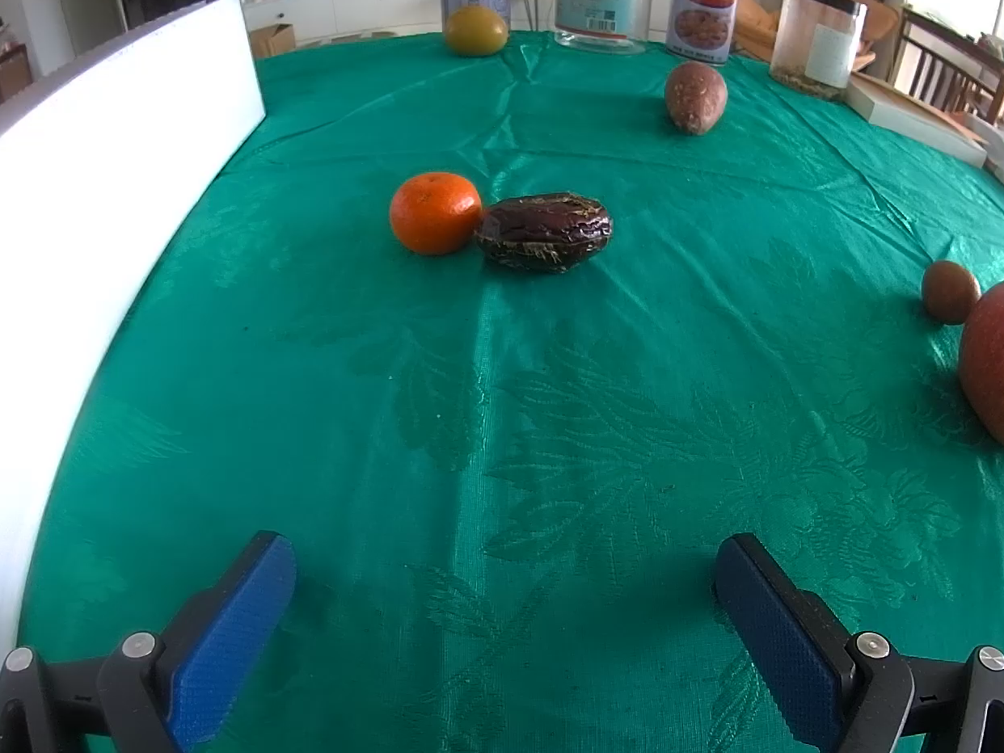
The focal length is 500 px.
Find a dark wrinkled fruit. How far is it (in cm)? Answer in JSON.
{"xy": [545, 231], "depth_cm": 13.9}
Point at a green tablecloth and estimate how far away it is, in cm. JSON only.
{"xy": [592, 427], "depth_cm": 12.2}
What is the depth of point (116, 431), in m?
0.12
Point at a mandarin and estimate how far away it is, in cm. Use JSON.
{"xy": [436, 213], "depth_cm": 14.9}
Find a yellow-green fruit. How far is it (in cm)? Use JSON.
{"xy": [476, 29], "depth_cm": 29.1}
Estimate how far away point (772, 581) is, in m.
0.08
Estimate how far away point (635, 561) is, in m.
0.10
